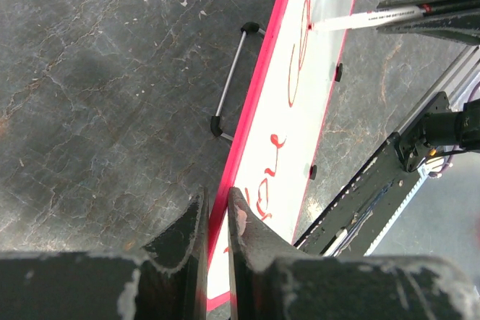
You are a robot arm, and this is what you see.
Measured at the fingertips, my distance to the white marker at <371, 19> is 17cm.
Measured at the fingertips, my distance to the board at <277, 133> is 8cm.
